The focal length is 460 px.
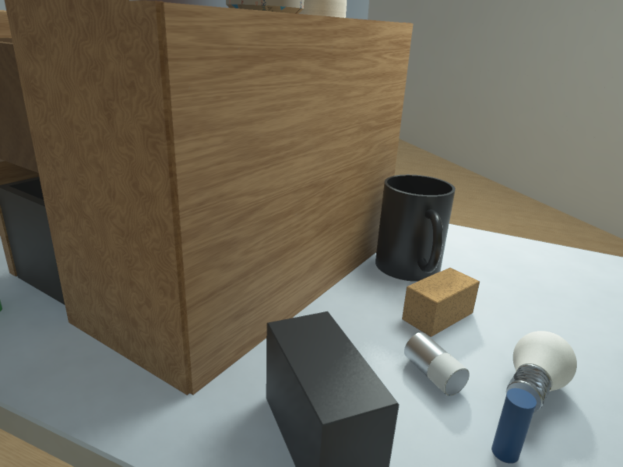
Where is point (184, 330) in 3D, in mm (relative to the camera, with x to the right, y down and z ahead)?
(-90, 69, 331)

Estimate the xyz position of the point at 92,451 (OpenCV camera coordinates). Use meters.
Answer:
(-0.144, 0.144, 0.306)

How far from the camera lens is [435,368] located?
0.364 m

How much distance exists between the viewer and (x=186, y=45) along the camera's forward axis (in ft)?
0.863

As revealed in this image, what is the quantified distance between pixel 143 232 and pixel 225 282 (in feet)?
0.232

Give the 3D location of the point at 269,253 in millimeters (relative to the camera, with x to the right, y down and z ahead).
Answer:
(-35, 17, 388)

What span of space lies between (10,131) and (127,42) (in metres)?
0.200

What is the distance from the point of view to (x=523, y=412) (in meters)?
0.291

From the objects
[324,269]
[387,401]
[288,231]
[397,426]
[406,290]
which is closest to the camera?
[387,401]

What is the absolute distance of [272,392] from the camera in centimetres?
33.1

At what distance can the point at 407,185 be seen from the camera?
0.561 metres

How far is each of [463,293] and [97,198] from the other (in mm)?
329

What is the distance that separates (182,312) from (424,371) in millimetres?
196

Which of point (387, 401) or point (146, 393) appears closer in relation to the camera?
point (387, 401)

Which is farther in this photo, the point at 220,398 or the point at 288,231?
the point at 288,231

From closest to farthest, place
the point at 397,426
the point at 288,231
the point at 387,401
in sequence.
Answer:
the point at 387,401, the point at 397,426, the point at 288,231

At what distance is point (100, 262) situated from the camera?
362mm

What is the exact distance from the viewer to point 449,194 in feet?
1.632

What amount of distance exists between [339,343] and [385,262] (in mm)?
244

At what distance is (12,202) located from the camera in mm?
438

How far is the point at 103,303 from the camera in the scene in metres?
0.379

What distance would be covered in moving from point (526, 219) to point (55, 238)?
268.7cm
